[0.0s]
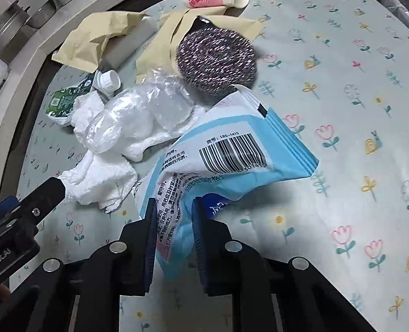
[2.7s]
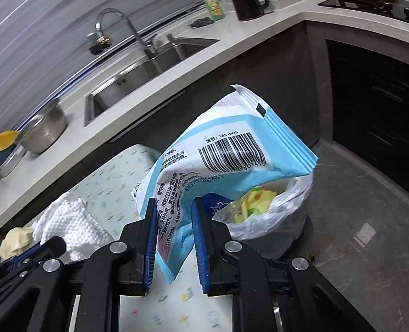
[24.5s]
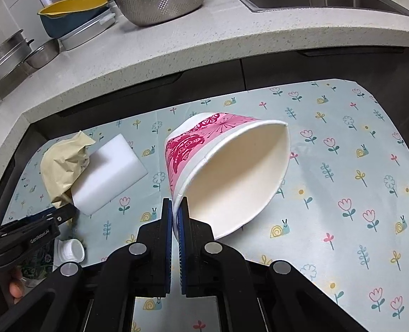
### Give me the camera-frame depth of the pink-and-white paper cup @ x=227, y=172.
Roughly 6.6 in.

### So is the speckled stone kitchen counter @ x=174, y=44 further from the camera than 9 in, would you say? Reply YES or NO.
YES.

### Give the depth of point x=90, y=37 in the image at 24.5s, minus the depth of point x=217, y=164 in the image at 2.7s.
18.3 in.

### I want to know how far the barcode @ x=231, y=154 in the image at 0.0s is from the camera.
Roughly 4.0 in.

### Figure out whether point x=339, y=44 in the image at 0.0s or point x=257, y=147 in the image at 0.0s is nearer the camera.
Point x=257, y=147 in the image at 0.0s.

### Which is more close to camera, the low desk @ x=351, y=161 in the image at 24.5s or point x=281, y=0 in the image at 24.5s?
The low desk @ x=351, y=161 in the image at 24.5s.

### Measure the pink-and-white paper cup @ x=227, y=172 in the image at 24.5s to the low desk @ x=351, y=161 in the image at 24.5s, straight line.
Roughly 6.0 in.

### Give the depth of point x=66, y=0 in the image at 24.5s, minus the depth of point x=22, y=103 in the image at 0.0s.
8.1 in.

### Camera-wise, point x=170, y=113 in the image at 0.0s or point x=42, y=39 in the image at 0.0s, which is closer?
Point x=170, y=113 in the image at 0.0s.

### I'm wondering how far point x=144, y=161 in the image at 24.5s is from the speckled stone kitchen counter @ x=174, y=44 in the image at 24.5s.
Roughly 8.1 in.

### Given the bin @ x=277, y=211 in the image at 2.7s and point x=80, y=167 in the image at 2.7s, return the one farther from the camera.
Point x=80, y=167 in the image at 2.7s.

